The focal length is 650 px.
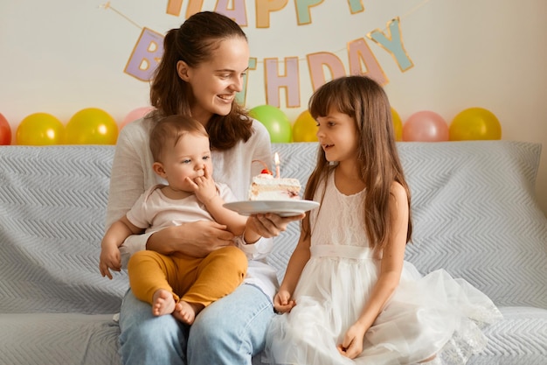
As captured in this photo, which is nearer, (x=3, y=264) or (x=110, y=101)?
(x=3, y=264)

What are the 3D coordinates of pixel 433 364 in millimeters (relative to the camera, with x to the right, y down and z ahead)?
(368, 417, 1493)

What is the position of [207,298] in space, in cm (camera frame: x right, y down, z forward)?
(-15, 27, 150)

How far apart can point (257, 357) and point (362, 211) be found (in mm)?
470

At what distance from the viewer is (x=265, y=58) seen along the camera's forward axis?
297cm

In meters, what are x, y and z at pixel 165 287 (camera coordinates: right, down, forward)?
(-0.24, 0.24, 1.47)

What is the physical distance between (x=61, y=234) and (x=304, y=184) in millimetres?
890

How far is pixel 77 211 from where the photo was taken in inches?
92.3

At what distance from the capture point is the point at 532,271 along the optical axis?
221 cm

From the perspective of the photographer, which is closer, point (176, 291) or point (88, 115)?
point (176, 291)

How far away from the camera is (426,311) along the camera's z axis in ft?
5.10

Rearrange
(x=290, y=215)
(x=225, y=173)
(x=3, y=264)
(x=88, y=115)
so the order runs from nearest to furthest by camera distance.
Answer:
1. (x=290, y=215)
2. (x=225, y=173)
3. (x=3, y=264)
4. (x=88, y=115)

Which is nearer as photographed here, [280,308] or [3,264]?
[280,308]

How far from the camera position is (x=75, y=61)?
2947mm

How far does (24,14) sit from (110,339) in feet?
6.06

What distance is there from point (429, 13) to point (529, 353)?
1785 mm

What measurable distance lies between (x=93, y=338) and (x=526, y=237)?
1.49 meters

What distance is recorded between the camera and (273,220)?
4.96 ft

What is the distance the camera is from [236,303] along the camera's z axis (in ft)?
4.93

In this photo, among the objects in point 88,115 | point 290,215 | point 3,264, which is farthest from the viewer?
point 88,115

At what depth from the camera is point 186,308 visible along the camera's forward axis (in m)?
1.46

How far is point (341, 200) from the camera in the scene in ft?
5.85

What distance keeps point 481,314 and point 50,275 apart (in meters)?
1.42
